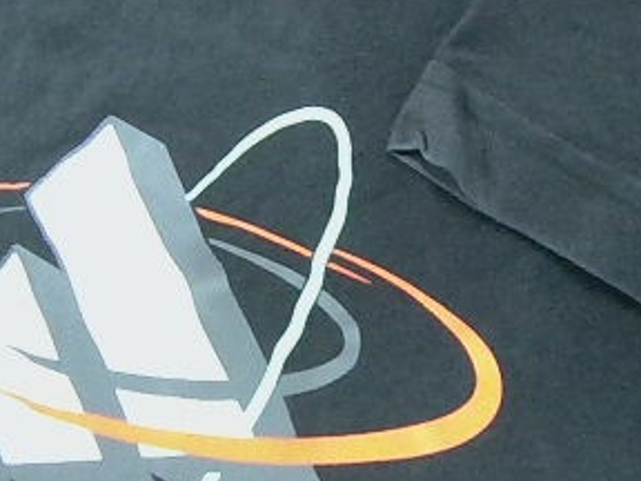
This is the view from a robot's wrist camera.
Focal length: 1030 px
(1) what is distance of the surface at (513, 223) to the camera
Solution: 25.4 centimeters or so.
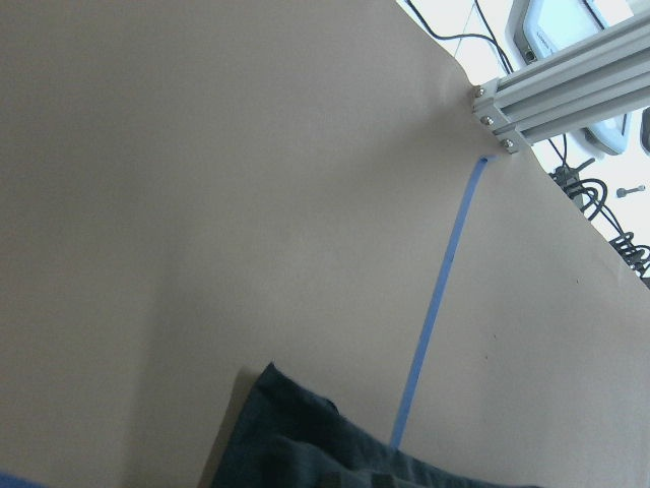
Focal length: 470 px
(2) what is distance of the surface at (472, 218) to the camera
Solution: 41.0 centimeters or so.
